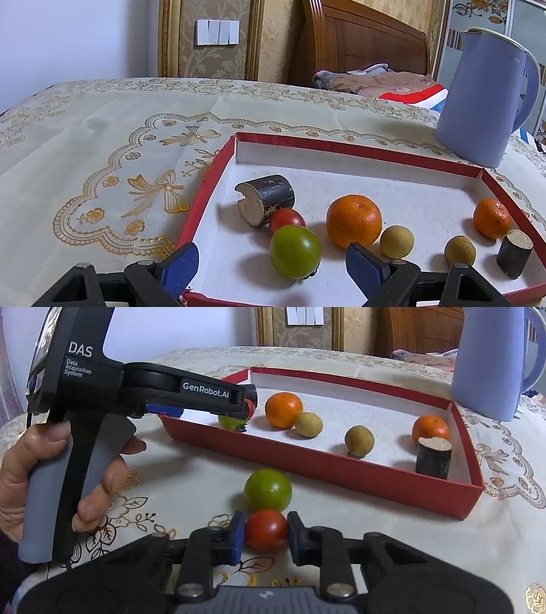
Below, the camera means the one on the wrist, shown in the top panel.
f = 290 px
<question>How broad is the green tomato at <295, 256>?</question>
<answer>3.3 centimeters</answer>
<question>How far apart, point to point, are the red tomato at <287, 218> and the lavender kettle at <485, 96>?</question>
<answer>41.7 centimeters</answer>
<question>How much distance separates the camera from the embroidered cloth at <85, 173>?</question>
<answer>25.8 centimeters</answer>
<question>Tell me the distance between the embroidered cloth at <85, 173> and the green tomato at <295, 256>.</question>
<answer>23.7 centimeters</answer>
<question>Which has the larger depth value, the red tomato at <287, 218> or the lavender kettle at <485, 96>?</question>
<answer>the lavender kettle</answer>
